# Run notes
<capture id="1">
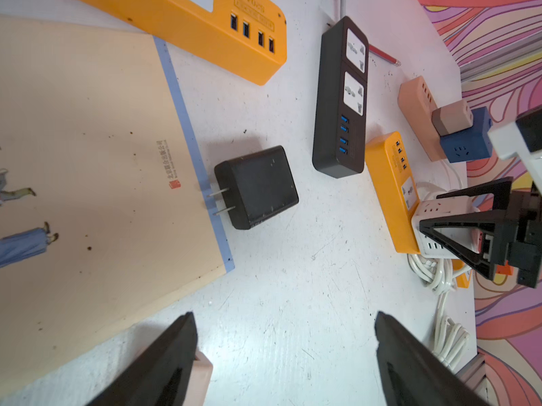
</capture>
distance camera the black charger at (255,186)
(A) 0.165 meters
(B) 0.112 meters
(A)
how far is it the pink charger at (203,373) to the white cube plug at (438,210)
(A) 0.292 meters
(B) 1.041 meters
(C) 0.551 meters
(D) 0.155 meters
(A)
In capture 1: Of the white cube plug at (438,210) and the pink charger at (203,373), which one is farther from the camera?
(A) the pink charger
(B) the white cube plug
(B)
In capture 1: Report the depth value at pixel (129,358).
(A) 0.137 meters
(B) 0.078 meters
(A)
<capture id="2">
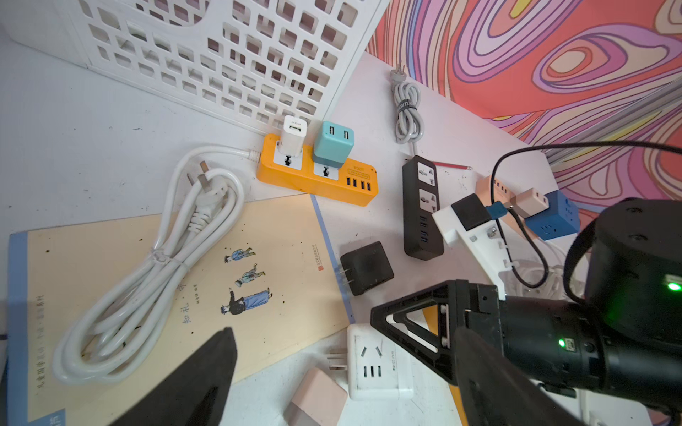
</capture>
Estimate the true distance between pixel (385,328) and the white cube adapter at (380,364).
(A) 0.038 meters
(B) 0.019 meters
(A)
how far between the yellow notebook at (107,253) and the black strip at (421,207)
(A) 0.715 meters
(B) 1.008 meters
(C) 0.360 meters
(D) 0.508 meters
(C)
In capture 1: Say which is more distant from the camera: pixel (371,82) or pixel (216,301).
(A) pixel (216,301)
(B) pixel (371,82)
(B)
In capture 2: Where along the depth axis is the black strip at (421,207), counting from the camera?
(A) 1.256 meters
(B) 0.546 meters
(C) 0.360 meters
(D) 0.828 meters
(C)
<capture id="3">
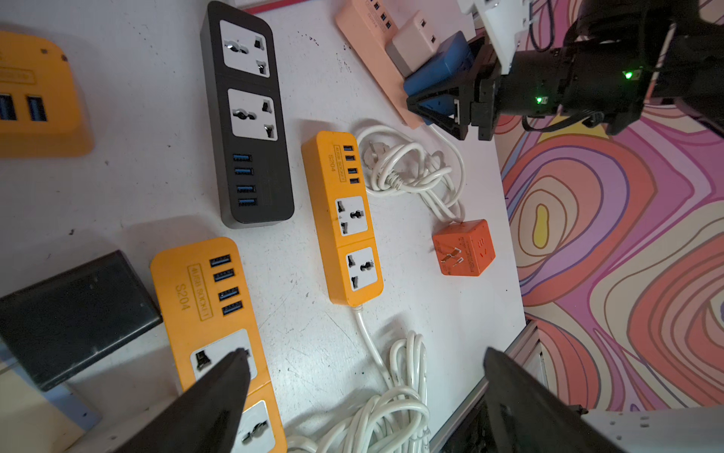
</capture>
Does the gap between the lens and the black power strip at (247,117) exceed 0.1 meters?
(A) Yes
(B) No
(A)
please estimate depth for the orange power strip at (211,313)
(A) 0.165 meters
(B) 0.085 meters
(A)
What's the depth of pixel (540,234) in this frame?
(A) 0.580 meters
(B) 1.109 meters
(A)
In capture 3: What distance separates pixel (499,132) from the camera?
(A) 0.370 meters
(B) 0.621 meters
(B)
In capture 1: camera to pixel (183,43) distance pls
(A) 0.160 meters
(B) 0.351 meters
(A)
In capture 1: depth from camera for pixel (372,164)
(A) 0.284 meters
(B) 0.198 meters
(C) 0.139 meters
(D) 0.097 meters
(A)
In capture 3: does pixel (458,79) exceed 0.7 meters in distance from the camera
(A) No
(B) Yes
(A)
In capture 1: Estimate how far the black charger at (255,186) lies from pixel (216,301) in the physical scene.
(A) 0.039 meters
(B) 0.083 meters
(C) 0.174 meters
(B)
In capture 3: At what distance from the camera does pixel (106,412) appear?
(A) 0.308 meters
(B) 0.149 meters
(B)
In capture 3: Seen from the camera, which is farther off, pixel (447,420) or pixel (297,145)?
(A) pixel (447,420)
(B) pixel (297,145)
(A)
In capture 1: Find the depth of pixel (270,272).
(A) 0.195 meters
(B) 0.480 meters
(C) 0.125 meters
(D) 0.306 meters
(A)
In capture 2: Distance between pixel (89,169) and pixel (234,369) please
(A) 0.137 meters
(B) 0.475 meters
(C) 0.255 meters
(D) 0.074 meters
(C)
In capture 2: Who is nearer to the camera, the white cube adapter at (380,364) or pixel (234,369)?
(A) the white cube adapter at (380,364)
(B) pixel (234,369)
(B)
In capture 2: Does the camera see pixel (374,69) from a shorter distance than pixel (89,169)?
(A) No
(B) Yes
(A)
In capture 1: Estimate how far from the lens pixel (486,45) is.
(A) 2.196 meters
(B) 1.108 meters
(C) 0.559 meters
(C)
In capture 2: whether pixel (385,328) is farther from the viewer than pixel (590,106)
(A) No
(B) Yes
(A)
